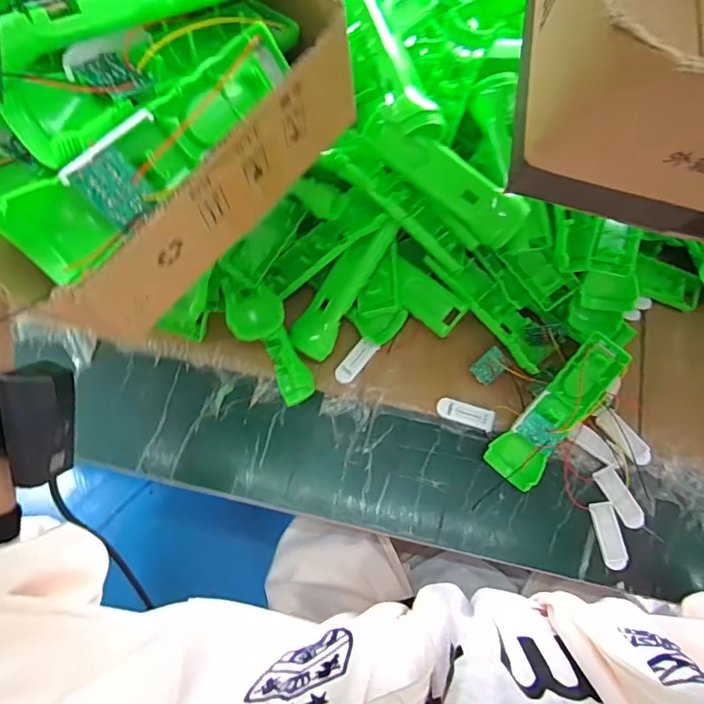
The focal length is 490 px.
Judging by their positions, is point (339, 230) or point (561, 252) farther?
point (339, 230)

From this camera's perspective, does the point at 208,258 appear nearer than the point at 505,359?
Yes

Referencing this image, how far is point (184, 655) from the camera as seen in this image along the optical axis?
0.838 feet

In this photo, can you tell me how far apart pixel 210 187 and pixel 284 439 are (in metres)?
0.301

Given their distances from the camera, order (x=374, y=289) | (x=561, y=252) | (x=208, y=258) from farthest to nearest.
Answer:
(x=374, y=289), (x=561, y=252), (x=208, y=258)

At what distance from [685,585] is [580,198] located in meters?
0.409

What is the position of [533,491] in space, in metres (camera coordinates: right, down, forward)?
(0.174, 0.134, 0.468)

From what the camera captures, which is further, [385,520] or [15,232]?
[385,520]

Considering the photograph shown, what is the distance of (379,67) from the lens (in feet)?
1.449

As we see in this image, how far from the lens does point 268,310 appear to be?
46.9 centimetres

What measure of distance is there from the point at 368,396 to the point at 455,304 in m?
0.128

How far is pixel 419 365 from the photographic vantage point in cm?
51.0

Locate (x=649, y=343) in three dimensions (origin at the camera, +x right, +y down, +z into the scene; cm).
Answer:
(31.3, -0.9, 51.5)

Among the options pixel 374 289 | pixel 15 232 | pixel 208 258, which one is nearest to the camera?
pixel 15 232

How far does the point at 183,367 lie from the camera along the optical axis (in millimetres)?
517

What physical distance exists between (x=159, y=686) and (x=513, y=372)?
38.9 centimetres

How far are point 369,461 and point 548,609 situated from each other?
8.23 inches

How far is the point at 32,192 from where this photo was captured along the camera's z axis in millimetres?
215

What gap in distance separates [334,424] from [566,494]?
233mm

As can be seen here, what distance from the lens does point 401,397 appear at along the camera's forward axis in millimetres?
506

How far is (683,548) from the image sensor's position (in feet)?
1.482

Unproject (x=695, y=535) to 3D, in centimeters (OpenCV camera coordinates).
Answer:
(31.9, 17.1, 45.5)

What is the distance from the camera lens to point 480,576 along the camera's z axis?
50.8 centimetres
